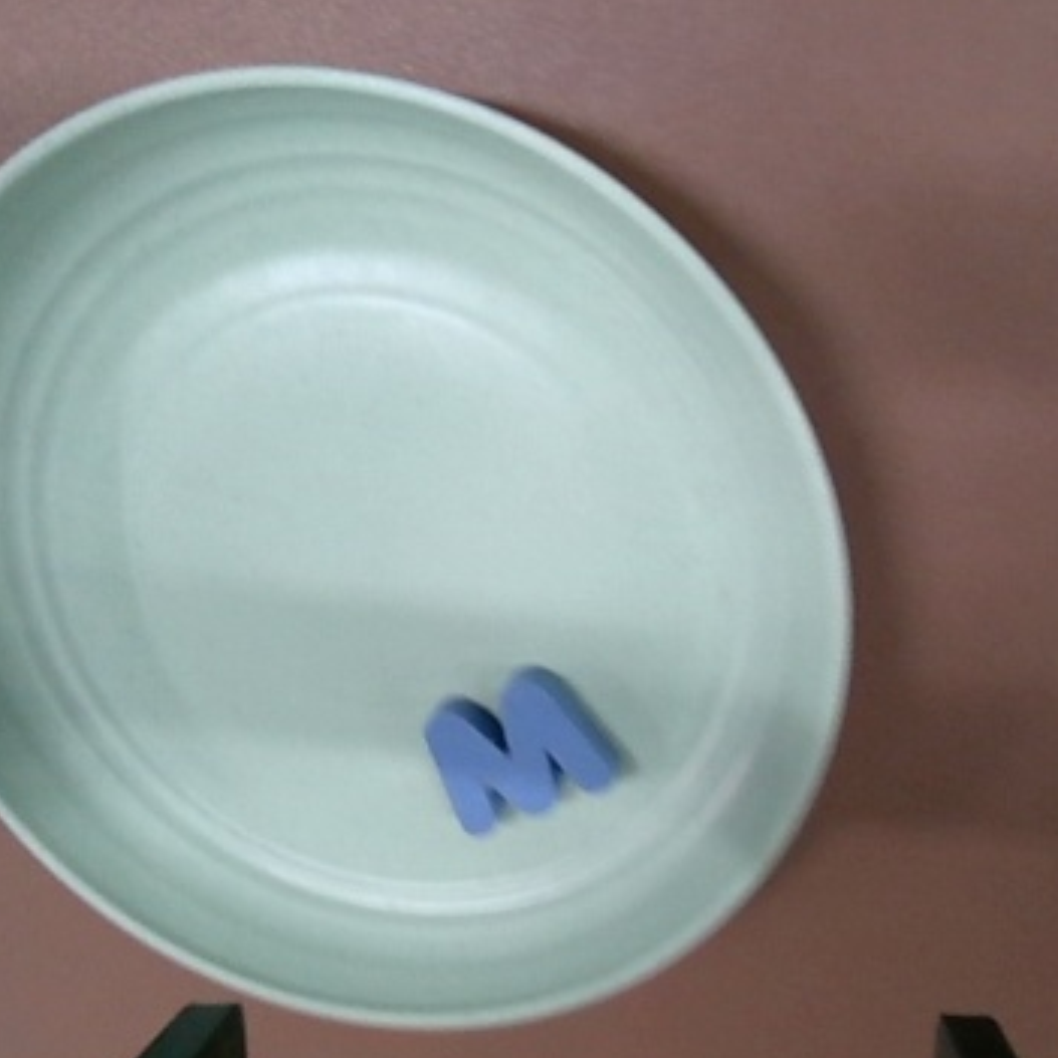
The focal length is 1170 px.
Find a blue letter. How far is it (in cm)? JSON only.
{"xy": [492, 767], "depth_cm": 25.5}
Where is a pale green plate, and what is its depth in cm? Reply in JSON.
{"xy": [305, 408], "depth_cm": 24.0}
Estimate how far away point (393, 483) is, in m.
0.243
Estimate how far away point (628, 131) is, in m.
0.215
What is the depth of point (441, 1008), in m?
0.265
